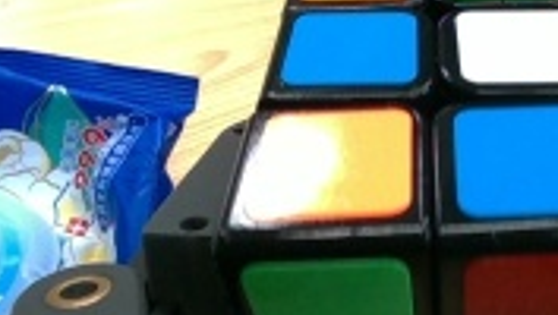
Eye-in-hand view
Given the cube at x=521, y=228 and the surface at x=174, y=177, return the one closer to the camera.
cube at x=521, y=228
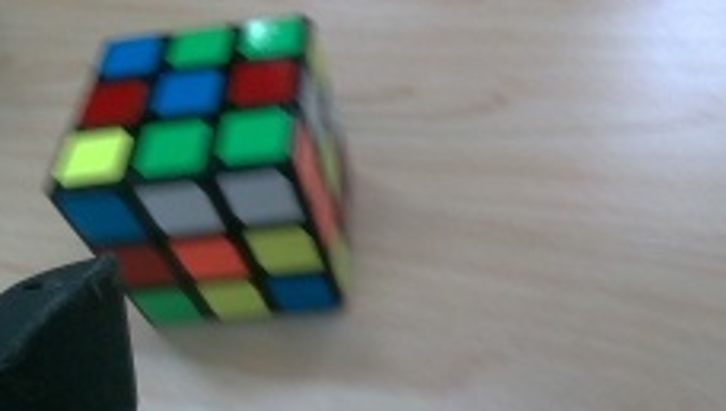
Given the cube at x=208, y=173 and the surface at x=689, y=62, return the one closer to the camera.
cube at x=208, y=173
